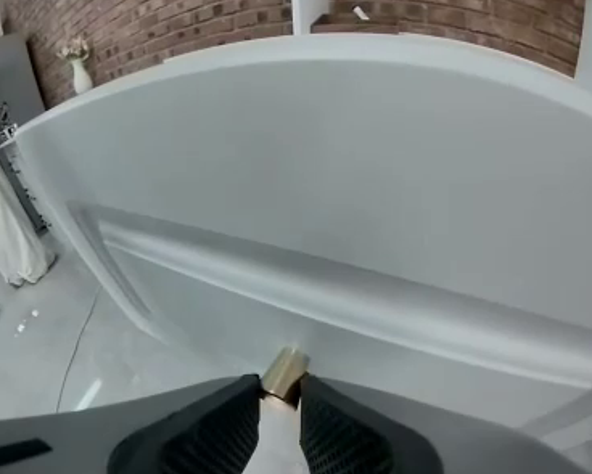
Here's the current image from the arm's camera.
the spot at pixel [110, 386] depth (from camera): 0.587m
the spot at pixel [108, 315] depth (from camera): 0.807m
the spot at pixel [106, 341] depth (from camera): 0.714m
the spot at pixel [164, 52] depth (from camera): 0.829m
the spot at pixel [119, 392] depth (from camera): 0.573m
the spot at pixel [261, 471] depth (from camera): 0.455m
